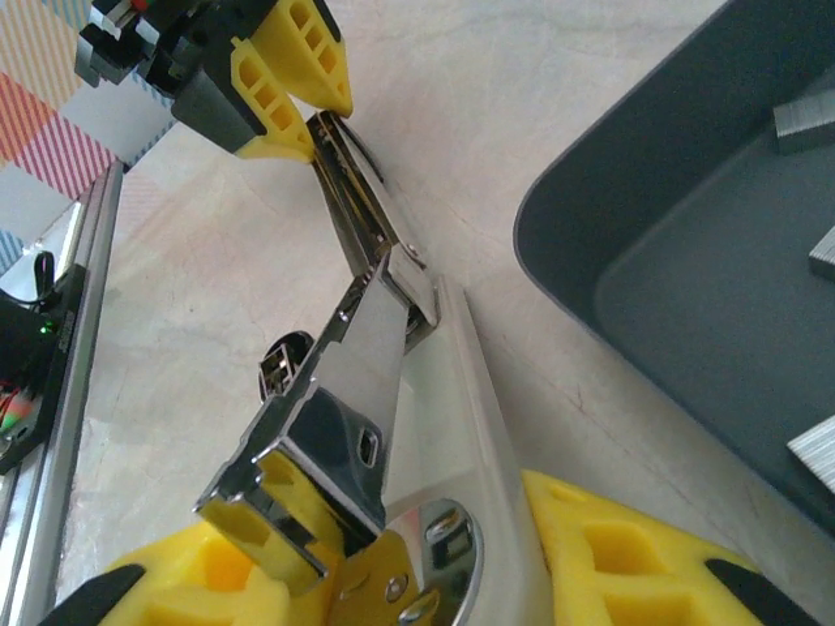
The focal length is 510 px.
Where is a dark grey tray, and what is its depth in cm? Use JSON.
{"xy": [671, 228], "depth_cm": 15.3}
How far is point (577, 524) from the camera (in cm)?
7.2
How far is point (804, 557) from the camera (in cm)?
10.2
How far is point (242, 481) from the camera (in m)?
0.07
